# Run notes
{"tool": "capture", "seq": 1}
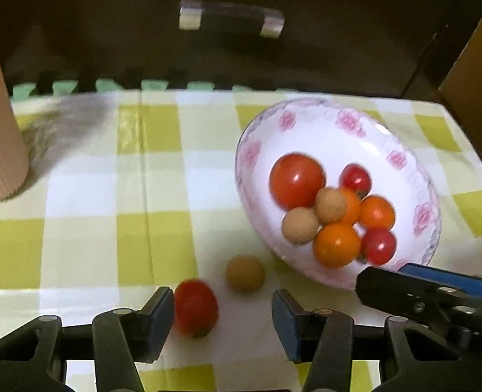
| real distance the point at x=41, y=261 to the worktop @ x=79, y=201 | 56 millimeters |
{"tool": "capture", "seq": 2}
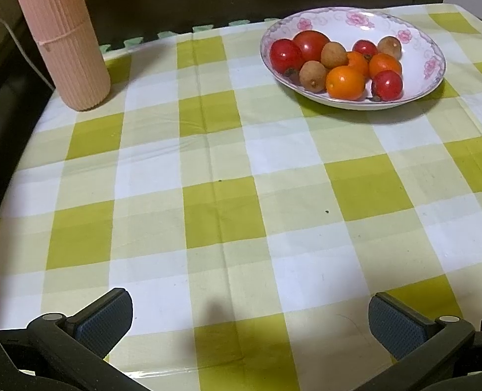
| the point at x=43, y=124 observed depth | 361 millimeters |
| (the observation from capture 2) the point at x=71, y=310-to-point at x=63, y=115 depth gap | 137 millimeters |
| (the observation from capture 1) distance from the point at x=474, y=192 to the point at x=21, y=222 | 452 millimeters |
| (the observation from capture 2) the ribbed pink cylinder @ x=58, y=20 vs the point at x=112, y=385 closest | The point at x=112, y=385 |
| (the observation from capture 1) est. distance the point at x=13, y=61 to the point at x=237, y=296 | 305 millimeters |
